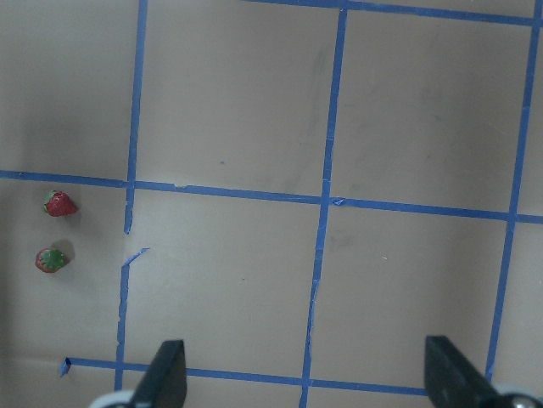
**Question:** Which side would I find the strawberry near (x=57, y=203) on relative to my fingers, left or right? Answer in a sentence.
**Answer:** To reach the strawberry near (x=57, y=203), the hand has to go left.

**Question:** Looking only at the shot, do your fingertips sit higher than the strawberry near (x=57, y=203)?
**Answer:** No.

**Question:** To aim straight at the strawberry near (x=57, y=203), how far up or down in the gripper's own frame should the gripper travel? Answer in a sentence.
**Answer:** On the wrist cam picture, the strawberry near (x=57, y=203) is away from where the fingers aim, vertically, by 28 mm up.

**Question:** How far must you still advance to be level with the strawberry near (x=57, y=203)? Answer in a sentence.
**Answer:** For the fingertips to be even with the strawberry near (x=57, y=203), the arm must advance 307 mm.

